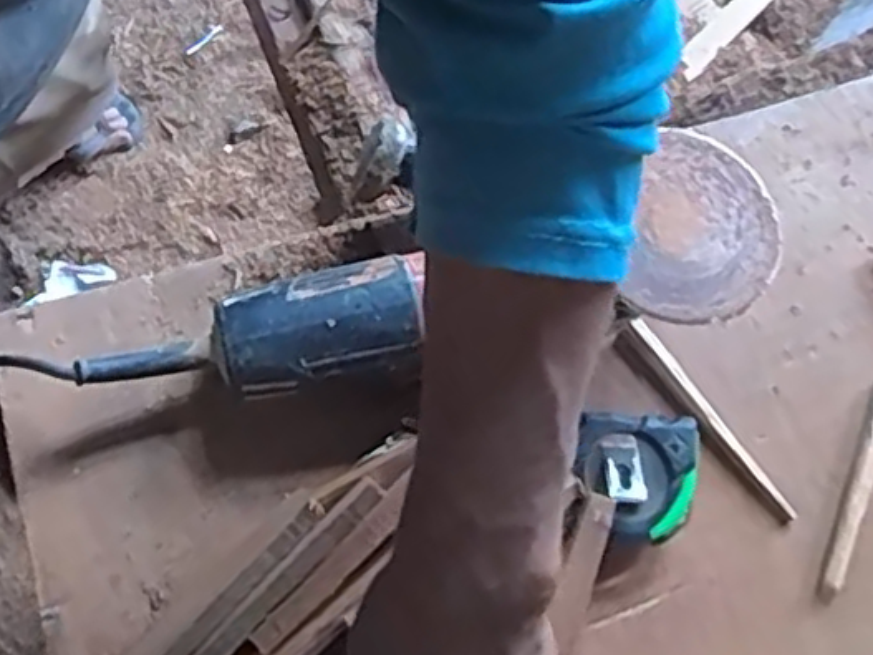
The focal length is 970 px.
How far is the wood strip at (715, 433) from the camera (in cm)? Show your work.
Endpoints: (624, 325), (796, 519)
Actual size: about 14.1 cm
Size in the image = sqrt((796 - 624)^2 + (519 - 325)^2) = 259 px
Distance = focal length * actual size / size in the image = 970 * 14.1 / 259 = 52.8 cm
